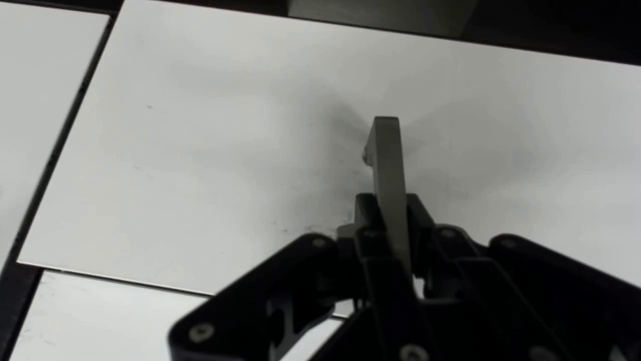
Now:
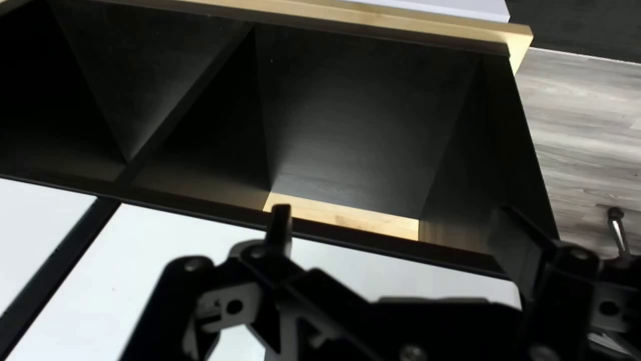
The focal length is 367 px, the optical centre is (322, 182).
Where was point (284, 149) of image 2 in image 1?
out of view
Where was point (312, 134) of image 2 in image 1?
out of view
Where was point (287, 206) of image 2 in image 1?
moved
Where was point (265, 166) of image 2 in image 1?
out of view
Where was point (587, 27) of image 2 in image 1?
out of view
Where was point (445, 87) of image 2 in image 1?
out of view
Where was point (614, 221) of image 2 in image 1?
out of view
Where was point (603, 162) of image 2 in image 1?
out of view
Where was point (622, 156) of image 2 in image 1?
out of view
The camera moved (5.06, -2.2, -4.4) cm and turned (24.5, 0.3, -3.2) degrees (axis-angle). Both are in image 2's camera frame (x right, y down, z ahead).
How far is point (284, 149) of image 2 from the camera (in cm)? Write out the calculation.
Same point in image 1: out of view, so can't triangulate
Estimated depth ~ 72.3 cm
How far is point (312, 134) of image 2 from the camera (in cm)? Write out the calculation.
Same point in image 1: out of view, so can't triangulate
Estimated depth ~ 68.2 cm
